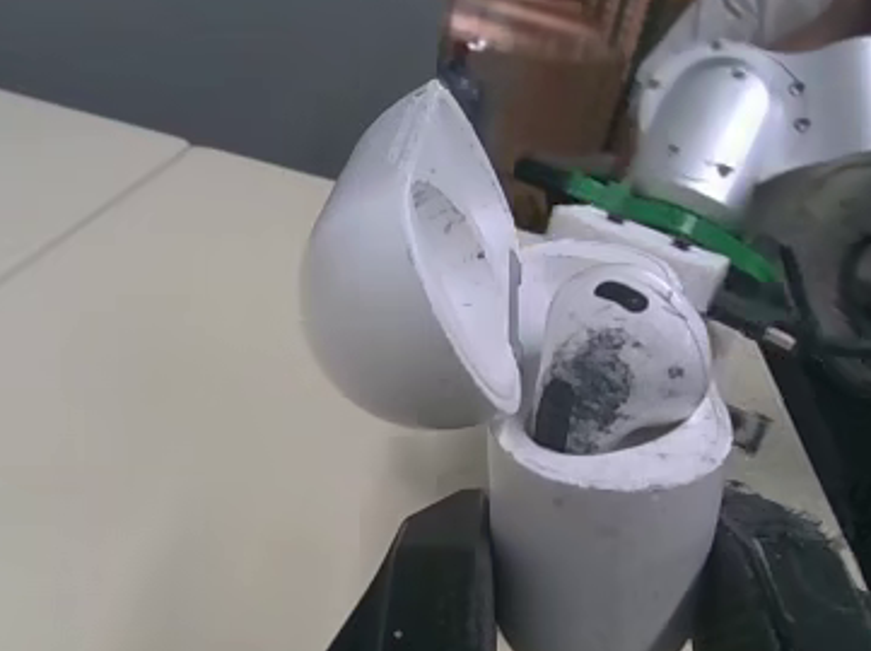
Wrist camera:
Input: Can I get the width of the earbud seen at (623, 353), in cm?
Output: 1.3 cm
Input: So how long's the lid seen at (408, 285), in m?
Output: 0.028 m
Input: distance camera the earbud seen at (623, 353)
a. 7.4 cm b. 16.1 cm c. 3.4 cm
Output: a
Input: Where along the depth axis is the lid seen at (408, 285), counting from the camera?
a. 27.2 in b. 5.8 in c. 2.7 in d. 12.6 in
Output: c
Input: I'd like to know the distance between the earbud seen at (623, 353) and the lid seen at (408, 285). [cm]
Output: 1.7 cm
